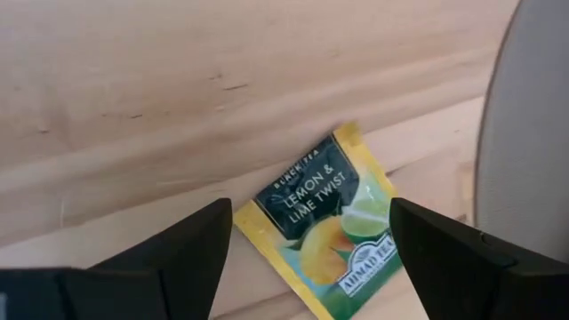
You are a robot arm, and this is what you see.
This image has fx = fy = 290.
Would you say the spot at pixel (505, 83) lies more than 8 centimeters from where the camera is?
yes

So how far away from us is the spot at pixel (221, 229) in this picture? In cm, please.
9.4 centimeters

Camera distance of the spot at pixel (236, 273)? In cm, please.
11.8 centimeters

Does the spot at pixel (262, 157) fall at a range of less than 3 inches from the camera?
no

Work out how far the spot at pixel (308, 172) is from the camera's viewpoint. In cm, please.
12.1 centimeters

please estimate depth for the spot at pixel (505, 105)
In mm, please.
153 millimeters

